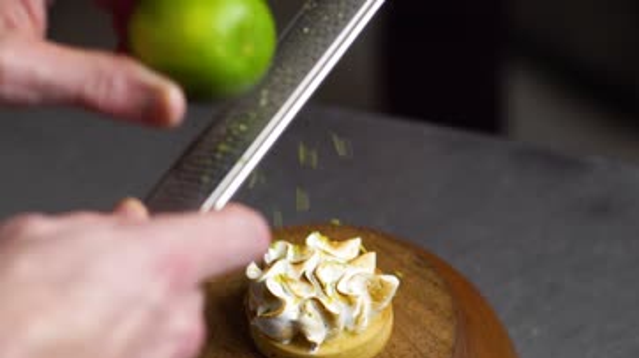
- From where the camera stands, is the point at x=572, y=328 or the point at x=43, y=90 closer?
- The point at x=43, y=90
- Need depth of the yellow cream swirl from the camera.
- 706 millimeters
- Checking: how far is the point at x=318, y=357 from my camera right now?
- 692 millimeters
- What's the straight distance from the yellow cream swirl seen at x=316, y=290 over to the point at x=143, y=113?
- 120 millimeters
